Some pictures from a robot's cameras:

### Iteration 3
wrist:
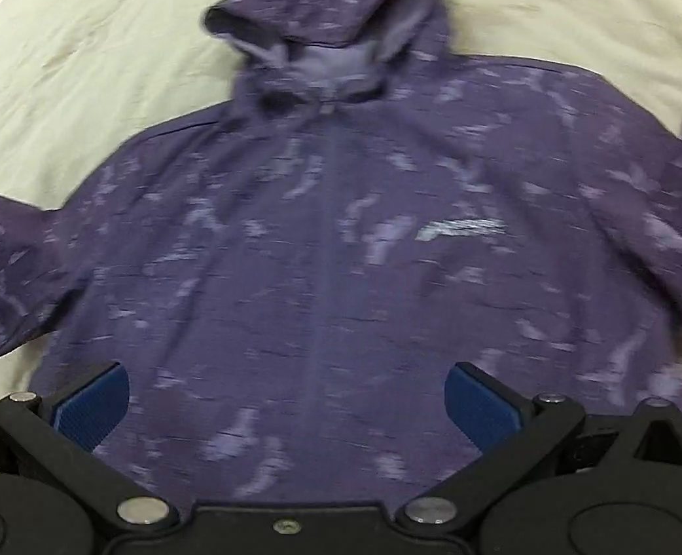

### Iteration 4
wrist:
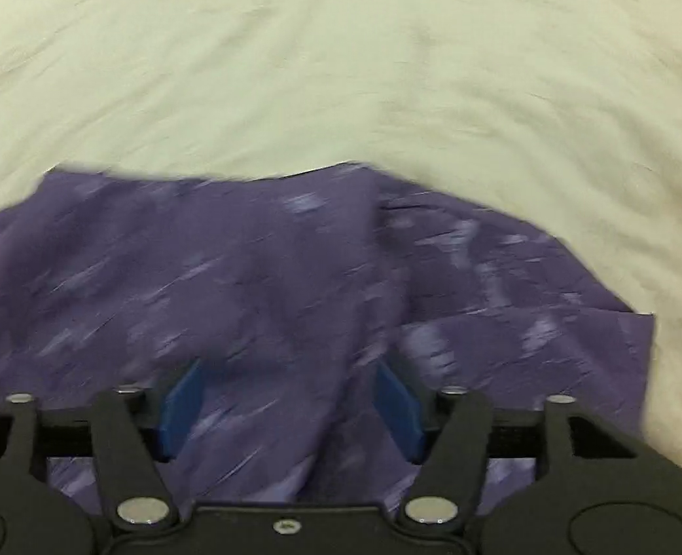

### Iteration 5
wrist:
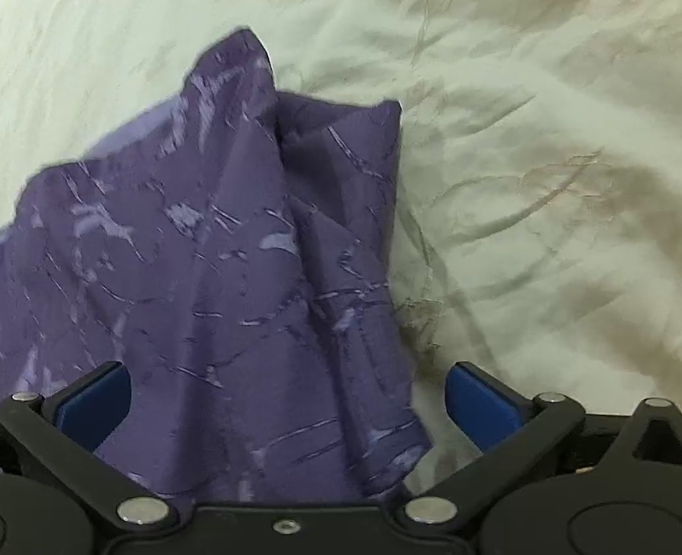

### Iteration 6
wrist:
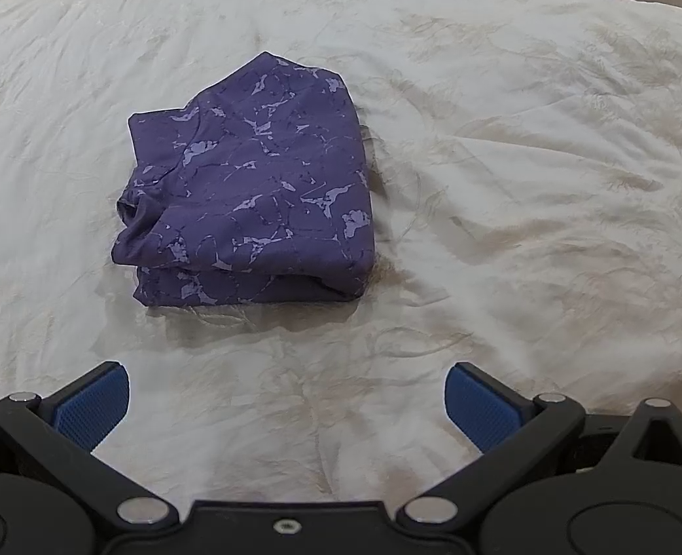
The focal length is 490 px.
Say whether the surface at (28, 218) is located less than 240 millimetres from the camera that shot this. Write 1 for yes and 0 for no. 0
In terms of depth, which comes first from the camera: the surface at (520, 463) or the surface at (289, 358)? surface at (520, 463)
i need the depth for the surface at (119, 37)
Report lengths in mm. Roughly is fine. 731
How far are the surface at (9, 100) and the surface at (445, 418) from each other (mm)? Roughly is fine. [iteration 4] 509
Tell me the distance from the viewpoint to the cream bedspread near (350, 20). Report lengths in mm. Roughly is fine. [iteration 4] 419
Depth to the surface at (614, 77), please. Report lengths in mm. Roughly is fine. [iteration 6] 493
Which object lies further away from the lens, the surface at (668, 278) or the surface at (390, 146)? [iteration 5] surface at (390, 146)
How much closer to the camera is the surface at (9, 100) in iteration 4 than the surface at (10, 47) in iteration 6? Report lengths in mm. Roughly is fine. 363
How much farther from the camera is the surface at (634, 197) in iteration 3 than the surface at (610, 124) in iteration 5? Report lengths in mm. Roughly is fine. 67
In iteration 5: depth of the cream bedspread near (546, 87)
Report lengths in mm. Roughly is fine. 201
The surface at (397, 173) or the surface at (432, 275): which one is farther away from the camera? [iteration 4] surface at (397, 173)
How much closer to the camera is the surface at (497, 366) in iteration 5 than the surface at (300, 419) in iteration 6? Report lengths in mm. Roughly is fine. 167
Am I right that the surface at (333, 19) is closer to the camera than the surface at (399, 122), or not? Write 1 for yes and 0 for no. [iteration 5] 0
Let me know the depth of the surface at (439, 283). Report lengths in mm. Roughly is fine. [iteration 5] 202
